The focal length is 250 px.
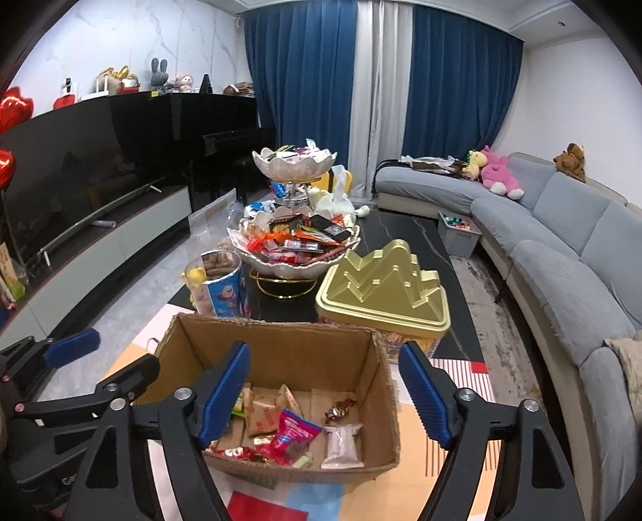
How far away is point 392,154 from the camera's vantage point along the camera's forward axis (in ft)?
7.391

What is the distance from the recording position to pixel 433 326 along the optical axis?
328 mm

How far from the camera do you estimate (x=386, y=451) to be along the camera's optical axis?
0.557 feet

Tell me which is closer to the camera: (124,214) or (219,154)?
(124,214)

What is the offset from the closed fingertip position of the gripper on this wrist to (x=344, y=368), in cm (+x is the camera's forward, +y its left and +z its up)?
(16.6, -2.4, -7.9)

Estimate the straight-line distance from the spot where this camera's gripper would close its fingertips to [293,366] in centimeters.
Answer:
18.7

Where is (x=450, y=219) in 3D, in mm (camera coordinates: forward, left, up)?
(1594, -905, 406)

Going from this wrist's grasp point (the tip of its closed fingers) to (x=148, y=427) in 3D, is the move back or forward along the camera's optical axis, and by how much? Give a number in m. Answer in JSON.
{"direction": "back", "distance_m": 0.073}

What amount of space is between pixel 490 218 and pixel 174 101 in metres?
2.215

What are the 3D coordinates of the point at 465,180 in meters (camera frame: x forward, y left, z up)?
(1.778, -1.219, 0.823)

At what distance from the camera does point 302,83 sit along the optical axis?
6.282 feet

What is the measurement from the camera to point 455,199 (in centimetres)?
156.6

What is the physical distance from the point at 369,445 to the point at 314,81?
8.895 feet

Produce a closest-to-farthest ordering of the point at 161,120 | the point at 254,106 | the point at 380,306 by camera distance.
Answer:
1. the point at 380,306
2. the point at 161,120
3. the point at 254,106

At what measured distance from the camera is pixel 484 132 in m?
1.826

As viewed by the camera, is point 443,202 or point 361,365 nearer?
point 361,365

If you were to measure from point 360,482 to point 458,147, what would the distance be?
276.5 cm

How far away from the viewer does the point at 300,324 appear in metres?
0.254

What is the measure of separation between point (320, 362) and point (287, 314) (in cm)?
21.2

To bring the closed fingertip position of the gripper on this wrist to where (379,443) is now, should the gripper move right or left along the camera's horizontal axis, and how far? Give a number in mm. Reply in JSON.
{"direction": "right", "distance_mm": 51}

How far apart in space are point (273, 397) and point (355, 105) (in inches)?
99.29

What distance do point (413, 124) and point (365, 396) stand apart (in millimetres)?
2566

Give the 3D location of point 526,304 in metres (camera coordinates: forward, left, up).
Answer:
(0.836, -0.908, -0.128)

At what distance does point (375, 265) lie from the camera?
0.348m

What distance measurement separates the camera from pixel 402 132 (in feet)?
6.948

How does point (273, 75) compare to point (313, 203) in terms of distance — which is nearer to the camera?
point (313, 203)

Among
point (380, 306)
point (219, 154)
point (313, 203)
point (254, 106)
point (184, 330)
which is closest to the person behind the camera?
point (184, 330)
